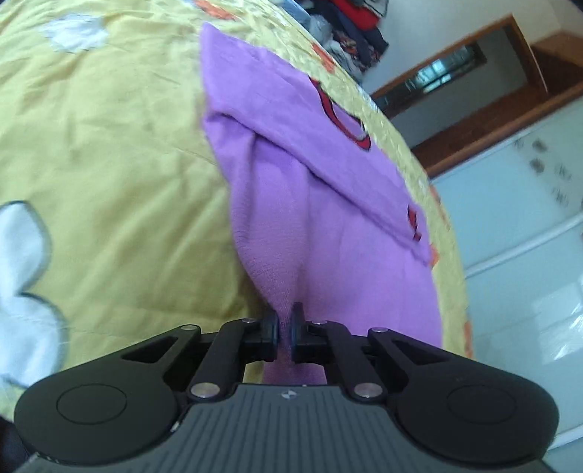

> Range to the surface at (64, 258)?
Maybe 9.6 centimetres.
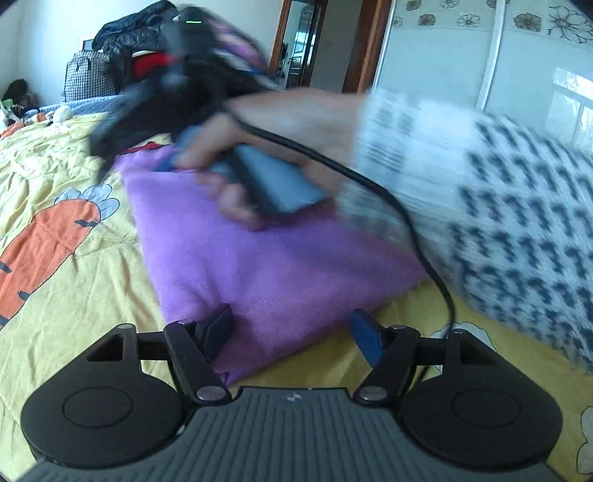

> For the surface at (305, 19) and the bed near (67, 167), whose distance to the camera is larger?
The surface at (305, 19) is the farther one.
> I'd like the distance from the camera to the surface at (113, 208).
Looks like 19.5 centimetres.
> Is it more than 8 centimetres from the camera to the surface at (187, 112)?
yes
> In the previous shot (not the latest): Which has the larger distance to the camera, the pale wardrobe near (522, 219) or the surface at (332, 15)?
It would be the surface at (332, 15).
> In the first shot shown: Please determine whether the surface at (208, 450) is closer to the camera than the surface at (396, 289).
yes
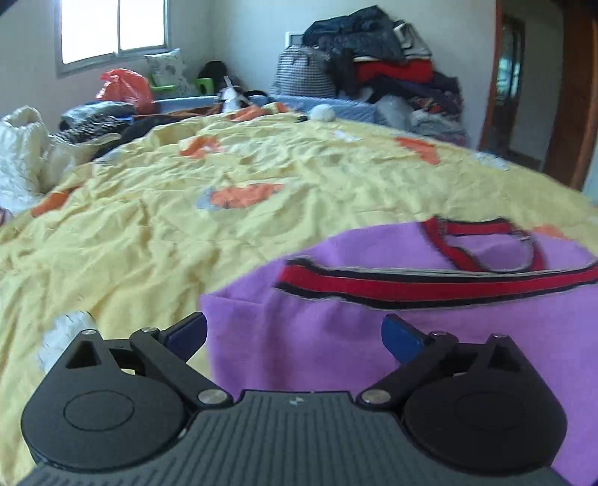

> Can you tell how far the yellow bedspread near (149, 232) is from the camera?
24.1 centimetres, roughly.
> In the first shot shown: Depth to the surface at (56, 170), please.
About 10.1 centimetres from the camera.
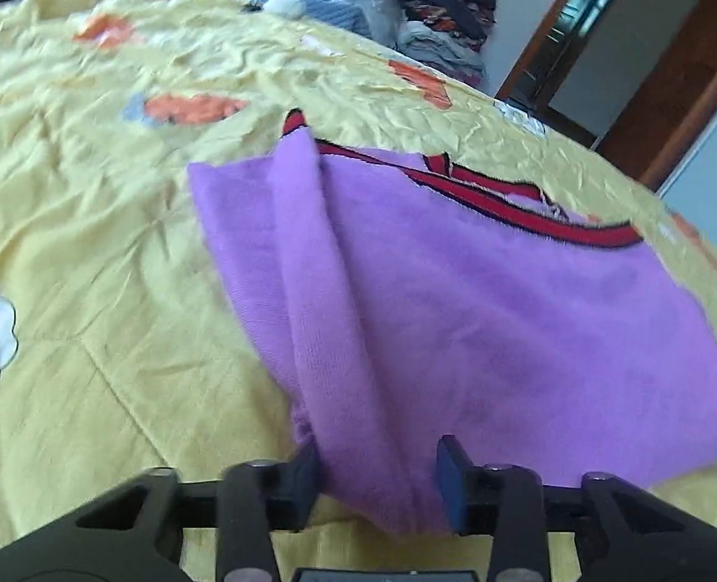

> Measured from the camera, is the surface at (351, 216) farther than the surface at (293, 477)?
yes
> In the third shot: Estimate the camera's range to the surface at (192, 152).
Roughly 40.9 centimetres.
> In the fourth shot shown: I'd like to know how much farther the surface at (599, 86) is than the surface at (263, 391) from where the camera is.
Close to 314.4 centimetres.
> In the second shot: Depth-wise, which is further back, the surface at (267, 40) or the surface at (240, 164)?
The farther one is the surface at (267, 40).
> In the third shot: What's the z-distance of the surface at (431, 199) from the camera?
About 31.3 centimetres from the camera.
